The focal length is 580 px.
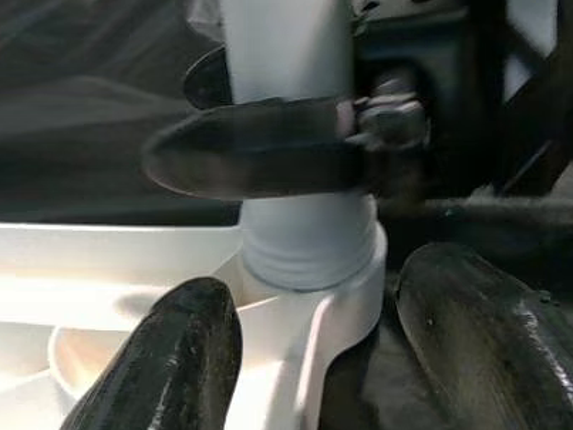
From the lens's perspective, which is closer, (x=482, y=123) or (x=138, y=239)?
(x=482, y=123)

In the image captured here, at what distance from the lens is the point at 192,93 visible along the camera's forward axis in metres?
0.192

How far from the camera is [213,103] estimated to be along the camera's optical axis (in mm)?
187

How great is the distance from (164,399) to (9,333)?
16.6 cm

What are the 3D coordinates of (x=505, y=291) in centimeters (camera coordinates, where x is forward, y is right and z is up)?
(7.6, 2.9, -1.0)

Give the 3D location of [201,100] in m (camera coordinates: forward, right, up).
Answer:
(0.189, -0.028, 0.038)

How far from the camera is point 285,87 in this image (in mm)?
156

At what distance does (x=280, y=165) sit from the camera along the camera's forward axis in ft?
0.488

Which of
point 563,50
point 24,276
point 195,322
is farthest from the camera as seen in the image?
point 24,276

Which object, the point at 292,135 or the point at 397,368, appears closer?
the point at 292,135

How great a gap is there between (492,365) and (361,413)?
0.408ft

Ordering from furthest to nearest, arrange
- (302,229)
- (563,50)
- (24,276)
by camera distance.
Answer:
(24,276)
(302,229)
(563,50)

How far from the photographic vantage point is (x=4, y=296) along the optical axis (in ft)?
0.736

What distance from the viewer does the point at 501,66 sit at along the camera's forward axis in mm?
139

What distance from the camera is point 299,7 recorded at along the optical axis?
148mm

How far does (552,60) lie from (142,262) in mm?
154

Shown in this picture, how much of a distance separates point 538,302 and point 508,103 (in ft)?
0.265

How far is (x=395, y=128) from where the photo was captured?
141 millimetres

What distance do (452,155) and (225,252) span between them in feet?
0.313

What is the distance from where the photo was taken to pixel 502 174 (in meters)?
0.150

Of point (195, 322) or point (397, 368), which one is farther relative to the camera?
point (397, 368)

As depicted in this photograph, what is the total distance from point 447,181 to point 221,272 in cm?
8.5

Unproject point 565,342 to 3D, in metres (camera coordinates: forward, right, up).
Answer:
(0.066, 0.032, -0.015)
